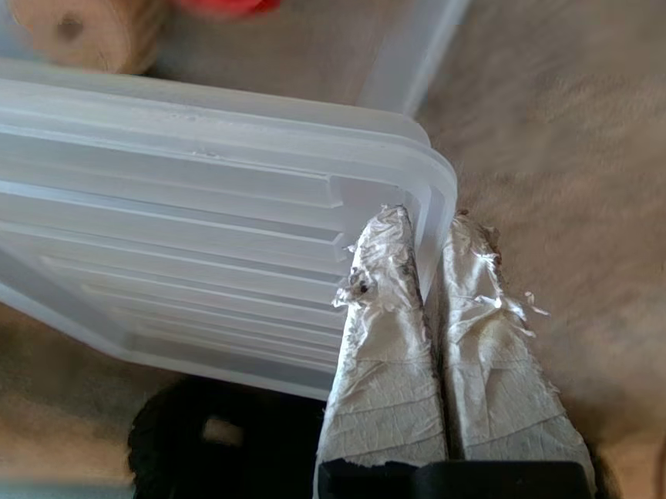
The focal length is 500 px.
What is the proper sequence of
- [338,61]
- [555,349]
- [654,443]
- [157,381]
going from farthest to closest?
[654,443], [157,381], [555,349], [338,61]

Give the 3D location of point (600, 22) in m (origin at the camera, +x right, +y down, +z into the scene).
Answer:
(0.140, -0.120, 0.248)

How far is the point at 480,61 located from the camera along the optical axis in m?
0.269

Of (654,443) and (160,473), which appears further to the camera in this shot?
(654,443)

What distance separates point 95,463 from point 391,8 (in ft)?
2.638

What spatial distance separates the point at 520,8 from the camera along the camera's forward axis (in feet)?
0.808

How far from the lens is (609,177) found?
1.059ft

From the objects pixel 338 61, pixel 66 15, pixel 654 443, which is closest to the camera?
pixel 66 15

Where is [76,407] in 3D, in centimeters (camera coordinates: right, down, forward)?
(-31.3, 19.5, 63.5)

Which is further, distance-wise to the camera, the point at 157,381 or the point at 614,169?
the point at 157,381

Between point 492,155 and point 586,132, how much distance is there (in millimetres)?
60

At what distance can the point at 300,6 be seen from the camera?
0.832 ft

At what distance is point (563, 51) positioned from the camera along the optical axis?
0.260 m

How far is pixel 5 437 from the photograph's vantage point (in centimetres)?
72.0

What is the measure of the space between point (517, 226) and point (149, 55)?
26.6cm

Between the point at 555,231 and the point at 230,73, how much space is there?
0.254 meters

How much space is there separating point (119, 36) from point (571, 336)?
1.501 feet

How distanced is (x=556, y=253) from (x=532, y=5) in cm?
20.4

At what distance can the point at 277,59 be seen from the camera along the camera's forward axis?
0.277 metres

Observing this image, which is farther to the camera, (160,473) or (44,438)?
(44,438)

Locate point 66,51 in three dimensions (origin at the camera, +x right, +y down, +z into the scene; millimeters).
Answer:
(-116, -87, 229)

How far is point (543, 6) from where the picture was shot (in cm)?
24.5

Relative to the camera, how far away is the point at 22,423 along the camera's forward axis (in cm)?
67.7
